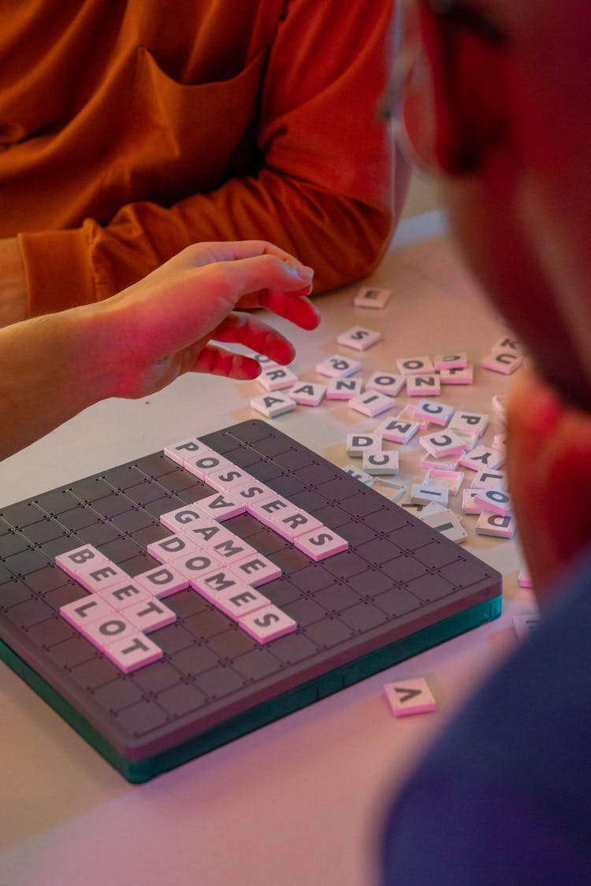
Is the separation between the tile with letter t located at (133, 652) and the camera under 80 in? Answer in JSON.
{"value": true}
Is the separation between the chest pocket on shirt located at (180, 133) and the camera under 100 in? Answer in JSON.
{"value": true}
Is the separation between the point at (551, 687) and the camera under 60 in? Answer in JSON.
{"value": true}
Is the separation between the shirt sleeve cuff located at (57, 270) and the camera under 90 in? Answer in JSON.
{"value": true}
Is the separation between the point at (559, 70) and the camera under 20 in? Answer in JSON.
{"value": false}
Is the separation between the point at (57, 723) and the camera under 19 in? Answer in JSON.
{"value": false}
